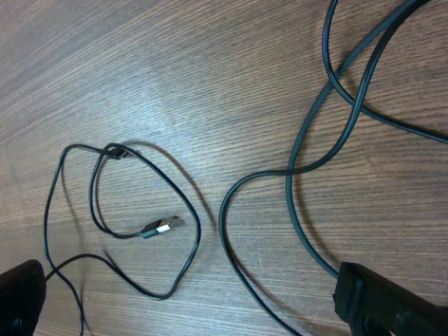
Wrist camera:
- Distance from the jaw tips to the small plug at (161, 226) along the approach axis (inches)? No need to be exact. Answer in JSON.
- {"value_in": 5}
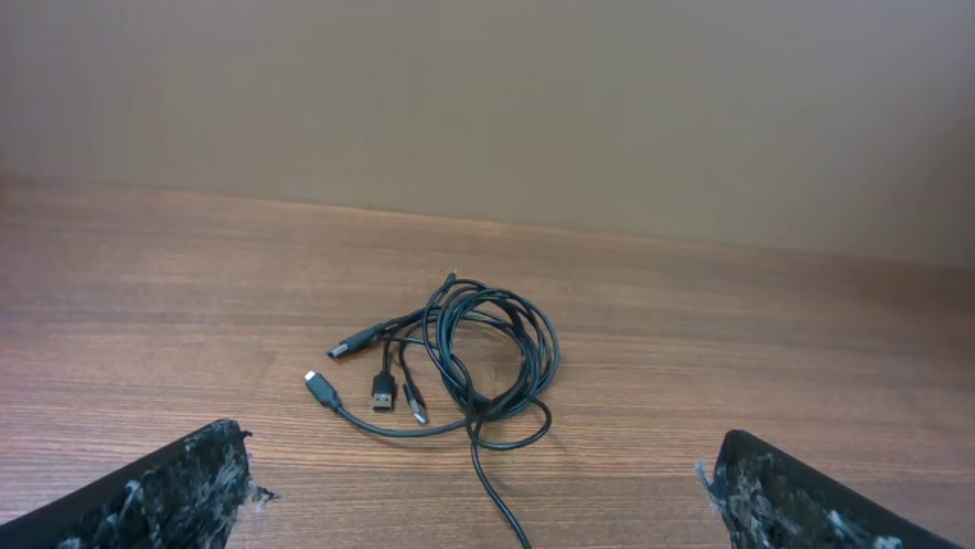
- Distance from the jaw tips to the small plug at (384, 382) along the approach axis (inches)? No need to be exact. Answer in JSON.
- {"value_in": 8}
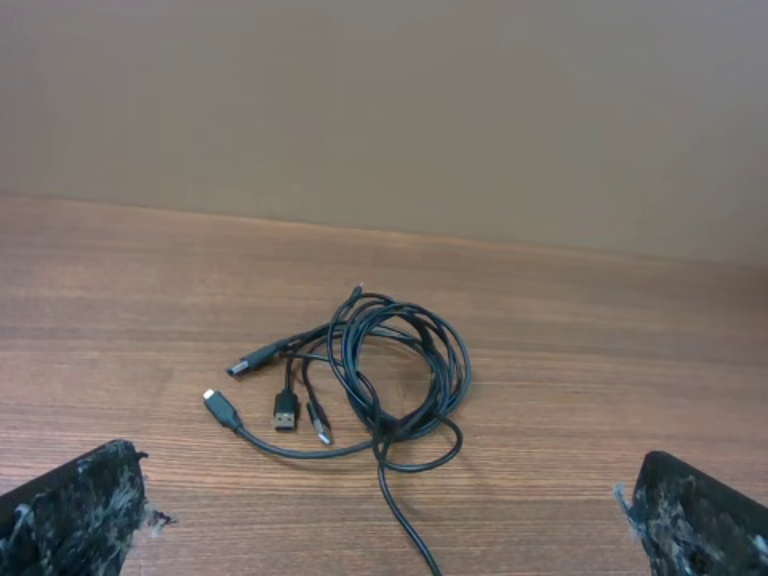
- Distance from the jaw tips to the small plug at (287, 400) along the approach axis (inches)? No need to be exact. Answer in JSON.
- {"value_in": 8}
